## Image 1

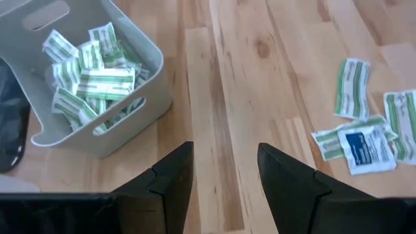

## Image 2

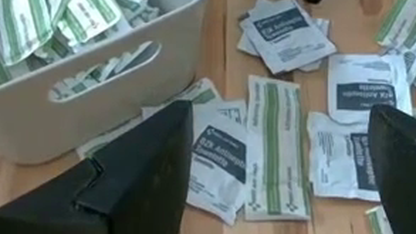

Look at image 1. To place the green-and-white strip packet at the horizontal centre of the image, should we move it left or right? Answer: Left
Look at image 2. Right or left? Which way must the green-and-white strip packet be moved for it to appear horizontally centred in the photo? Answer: Left
